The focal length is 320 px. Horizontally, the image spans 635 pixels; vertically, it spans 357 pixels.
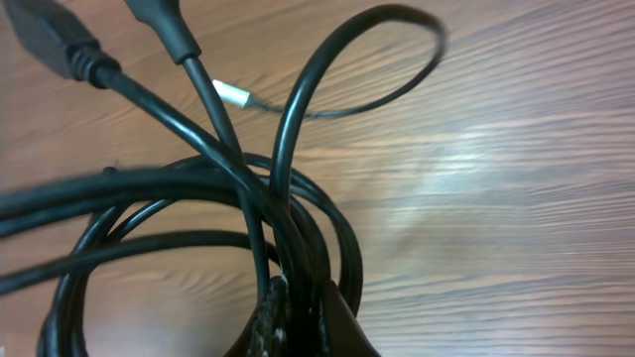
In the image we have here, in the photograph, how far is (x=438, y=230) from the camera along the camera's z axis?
1.204 ft

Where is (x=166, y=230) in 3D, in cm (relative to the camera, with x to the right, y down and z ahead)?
(-23.8, 8.6, 51.4)

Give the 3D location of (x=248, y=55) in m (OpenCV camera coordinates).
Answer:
(-0.098, -0.181, 0.475)

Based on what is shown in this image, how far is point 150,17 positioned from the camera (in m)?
0.09

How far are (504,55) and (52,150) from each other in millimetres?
791

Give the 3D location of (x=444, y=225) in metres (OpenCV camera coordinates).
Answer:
(0.147, 0.055, 0.365)

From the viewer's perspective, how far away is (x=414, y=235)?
1.234 ft

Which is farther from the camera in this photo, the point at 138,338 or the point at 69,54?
the point at 138,338

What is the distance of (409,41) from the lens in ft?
1.28

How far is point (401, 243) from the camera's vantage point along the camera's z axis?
381 mm

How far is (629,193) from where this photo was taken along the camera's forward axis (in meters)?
0.31

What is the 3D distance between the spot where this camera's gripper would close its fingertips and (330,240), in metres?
0.32

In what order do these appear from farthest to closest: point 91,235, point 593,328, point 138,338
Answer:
point 138,338
point 593,328
point 91,235

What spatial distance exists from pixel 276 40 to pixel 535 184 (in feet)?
1.22

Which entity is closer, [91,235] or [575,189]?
[91,235]

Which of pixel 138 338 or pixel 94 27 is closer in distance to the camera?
pixel 138 338

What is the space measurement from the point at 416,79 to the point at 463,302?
26.1 cm

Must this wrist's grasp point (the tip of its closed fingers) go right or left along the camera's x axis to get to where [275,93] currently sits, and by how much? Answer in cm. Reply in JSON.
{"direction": "left", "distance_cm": 5.6}

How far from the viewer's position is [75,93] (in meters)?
0.62

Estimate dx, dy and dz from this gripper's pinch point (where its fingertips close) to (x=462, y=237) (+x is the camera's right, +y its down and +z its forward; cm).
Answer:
(16.5, 3.3, 26.2)

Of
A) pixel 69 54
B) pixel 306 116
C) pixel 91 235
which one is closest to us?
pixel 69 54

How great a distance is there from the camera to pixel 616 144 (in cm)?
31.2

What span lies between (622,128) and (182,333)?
1.996 feet

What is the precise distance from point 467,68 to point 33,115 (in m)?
0.82

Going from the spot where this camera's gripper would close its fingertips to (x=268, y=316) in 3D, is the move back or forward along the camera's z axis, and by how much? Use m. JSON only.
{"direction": "back", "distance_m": 0.028}

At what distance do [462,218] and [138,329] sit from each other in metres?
0.53

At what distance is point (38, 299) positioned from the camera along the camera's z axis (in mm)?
625
